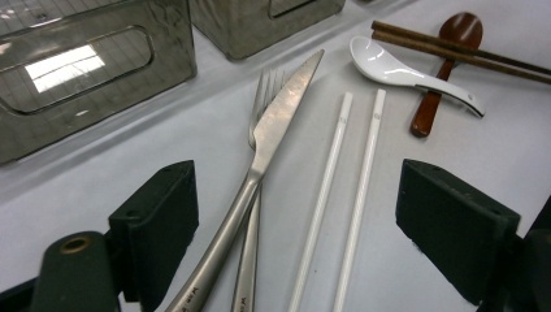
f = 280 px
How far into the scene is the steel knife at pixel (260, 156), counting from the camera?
Somewhere near 7.4 inches.

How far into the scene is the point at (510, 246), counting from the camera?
Somewhere near 2.5 inches.

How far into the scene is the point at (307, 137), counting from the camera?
Somewhere near 8.6 inches.

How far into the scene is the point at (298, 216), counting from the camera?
Somewhere near 7.3 inches.

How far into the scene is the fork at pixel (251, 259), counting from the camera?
Somewhere near 6.5 inches.

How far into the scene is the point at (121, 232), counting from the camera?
Somewhere near 2.5 inches.

